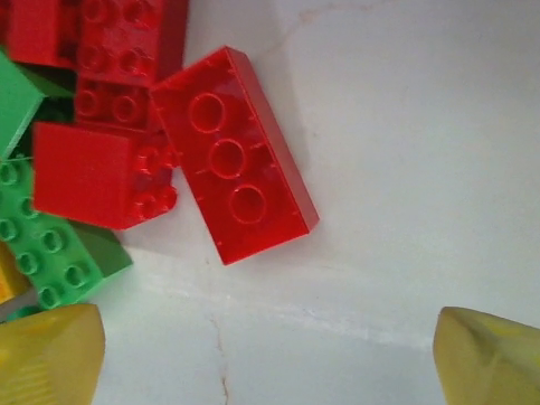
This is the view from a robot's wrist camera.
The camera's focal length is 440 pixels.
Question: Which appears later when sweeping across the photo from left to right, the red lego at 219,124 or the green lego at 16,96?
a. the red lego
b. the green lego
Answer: a. the red lego

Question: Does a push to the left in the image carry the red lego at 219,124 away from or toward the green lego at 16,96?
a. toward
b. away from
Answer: a. toward

